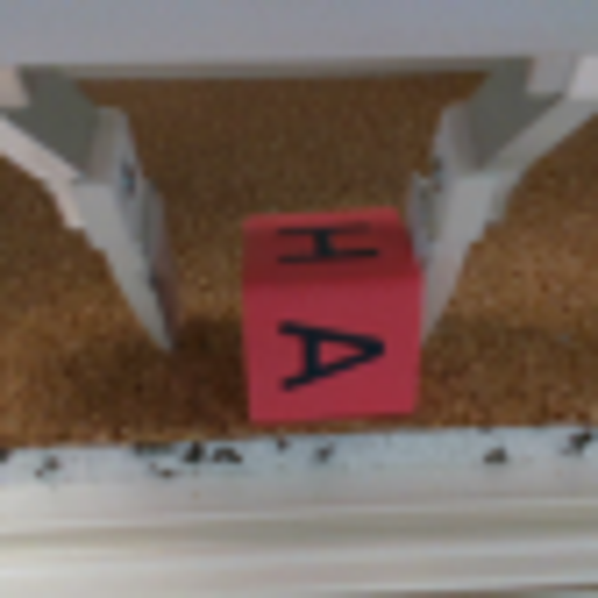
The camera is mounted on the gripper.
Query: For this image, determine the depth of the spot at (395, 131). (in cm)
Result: Approximately 34.7 cm.
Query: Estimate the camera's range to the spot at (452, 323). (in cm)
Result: I'd estimate 20.5 cm.
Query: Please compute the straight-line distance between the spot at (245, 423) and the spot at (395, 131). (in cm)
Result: Around 21.2 cm, point to point.
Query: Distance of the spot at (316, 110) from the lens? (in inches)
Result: Somewhere near 14.8 in.
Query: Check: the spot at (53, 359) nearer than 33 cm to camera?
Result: yes
